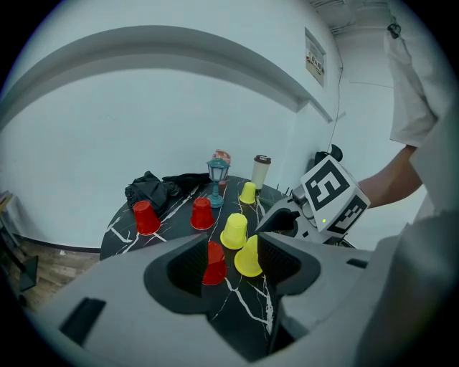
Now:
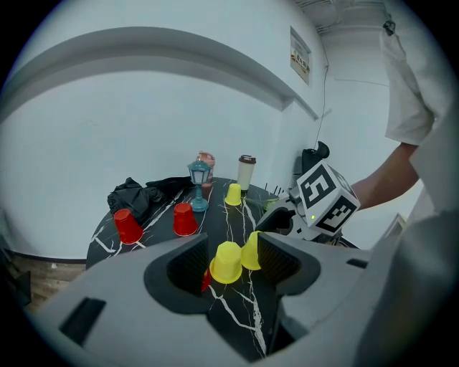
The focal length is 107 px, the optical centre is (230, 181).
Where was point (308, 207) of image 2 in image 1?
moved
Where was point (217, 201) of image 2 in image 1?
[231, 198]
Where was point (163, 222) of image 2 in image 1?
[180, 216]
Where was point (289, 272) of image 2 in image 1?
on the gripper
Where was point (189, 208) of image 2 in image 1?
[208, 203]
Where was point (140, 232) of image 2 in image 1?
[157, 224]
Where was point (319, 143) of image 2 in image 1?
[332, 146]
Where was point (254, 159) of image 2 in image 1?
[269, 159]
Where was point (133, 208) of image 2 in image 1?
[151, 200]
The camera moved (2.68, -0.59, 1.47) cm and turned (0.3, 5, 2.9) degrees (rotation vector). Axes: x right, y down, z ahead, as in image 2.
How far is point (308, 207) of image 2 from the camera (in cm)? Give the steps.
In image 1: it moved, so can't triangulate
Estimated depth ≈ 13.1 cm
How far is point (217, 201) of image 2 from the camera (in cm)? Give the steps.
In image 1: (231, 198)
Lens distortion: small
Corrected for the turn = (231, 198) rotated by (-0.3, -5, -2.9) degrees = (223, 199)
Shift in x = 223 − 217 = 6 px, too small to triangulate
Estimated depth ≈ 47.1 cm
